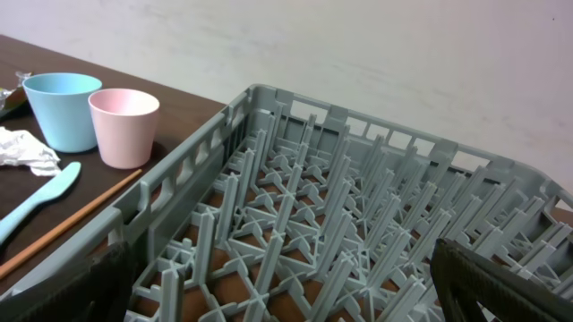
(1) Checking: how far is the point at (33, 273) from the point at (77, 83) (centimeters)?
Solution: 31.6
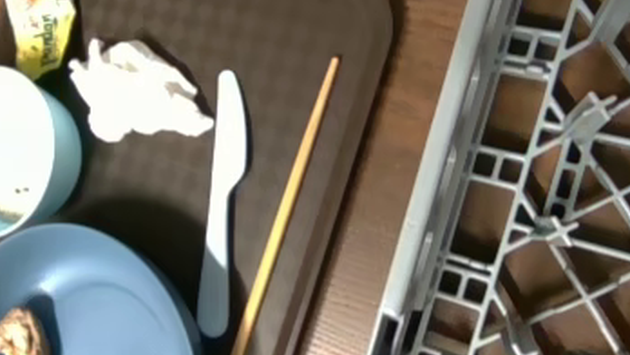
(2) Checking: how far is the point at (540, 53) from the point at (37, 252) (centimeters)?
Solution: 33.4
